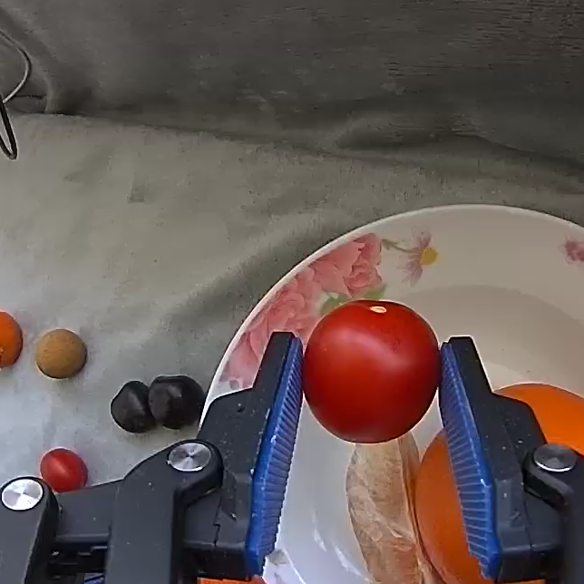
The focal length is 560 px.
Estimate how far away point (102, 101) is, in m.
0.355
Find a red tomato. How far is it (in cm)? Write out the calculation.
Pixel: (373, 359)
Edge pixels: (370, 300), (370, 442)
Size in the image = 442 - 300 = 142 px
True size: about 3.1 cm
Depth = focal length * true size / size in the image = 560 * 3.1 / 142 = 12.2 cm
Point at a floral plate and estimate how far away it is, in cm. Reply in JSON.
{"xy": [554, 302], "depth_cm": 17.3}
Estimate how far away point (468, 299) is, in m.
0.188
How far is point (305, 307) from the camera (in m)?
0.200
